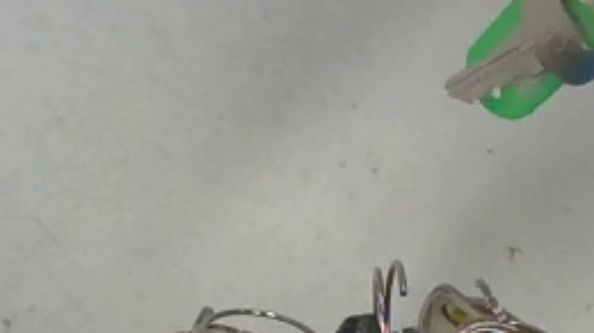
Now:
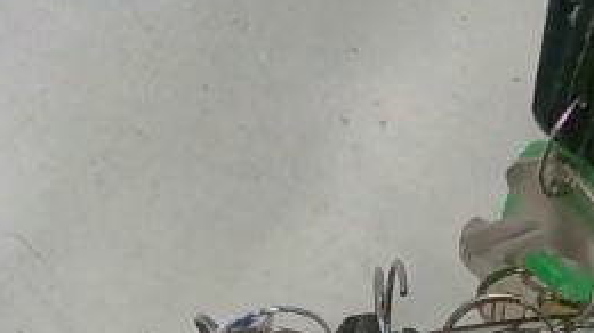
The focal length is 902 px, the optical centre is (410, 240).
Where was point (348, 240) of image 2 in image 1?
[337, 266]
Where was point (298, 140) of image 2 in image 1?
[299, 174]
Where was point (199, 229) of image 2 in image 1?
[205, 238]
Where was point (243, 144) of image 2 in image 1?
[250, 171]
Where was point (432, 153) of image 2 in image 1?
[415, 202]
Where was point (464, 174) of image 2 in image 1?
[441, 224]
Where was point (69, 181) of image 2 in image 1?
[91, 180]
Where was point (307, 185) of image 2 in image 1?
[304, 214]
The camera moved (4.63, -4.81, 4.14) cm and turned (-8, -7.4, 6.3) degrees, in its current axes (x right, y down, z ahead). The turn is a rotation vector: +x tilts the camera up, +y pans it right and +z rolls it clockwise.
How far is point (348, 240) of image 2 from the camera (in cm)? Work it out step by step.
In image 1: (337, 266)
Lens distortion: small
Without the rotation = (337, 266) rotated by (8, 7.4, -6.3) degrees = (450, 141)
Disparity in x = 450 − 348 = 102 px
Pixels from centre = 450 − 410 = 40 px
Depth = (focal length × move right − pixels from centre × move ahead) ÷ disparity = (902 × 4.63 − 40 × 4.14) ÷ 102 = (4176.26 − 165.6) ÷ 102 = 4010.66 ÷ 102 = 39.3 cm
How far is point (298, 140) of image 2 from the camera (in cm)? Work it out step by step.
In image 1: (299, 174)
Lens distortion: small
Without the rotation = (299, 174) rotated by (8, 7.4, -6.3) degrees = (401, 53)
Disparity in x = 401 − 298 = 103 px
Pixels from centre = 401 − 410 = -9 px
Depth = (focal length × move right − pixels from centre × move ahead) ÷ disparity = (902 × 4.63 − (-9) × 4.14) ÷ 103 = (4176.26 − (-37.26)) ÷ 103 = 4213.52 ÷ 103 = 40.9 cm
